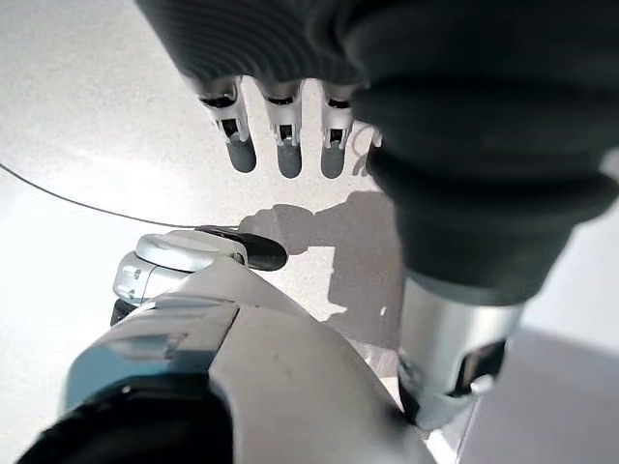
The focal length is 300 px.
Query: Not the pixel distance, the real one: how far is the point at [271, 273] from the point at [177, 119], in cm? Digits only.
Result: 37
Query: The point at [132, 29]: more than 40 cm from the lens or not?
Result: yes
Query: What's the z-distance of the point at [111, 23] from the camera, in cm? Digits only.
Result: 56
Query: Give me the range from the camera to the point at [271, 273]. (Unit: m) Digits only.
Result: 0.71
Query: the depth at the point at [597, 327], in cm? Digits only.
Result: 43
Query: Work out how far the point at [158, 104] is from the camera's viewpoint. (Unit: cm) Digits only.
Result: 58
